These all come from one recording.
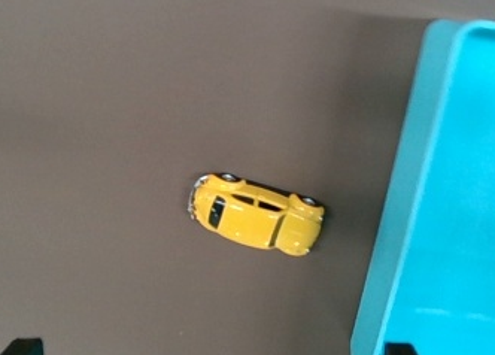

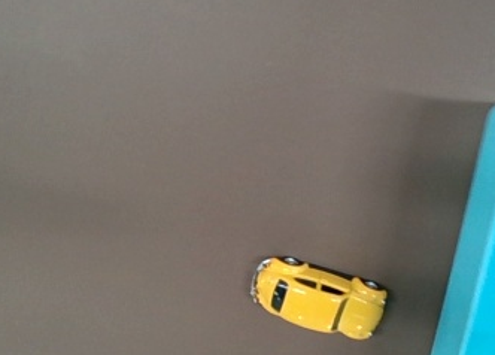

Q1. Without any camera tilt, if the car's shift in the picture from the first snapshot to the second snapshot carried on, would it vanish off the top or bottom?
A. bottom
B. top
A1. A

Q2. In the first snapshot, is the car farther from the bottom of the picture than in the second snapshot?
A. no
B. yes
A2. B

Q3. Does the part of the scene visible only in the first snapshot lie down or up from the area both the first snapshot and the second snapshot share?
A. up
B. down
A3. B

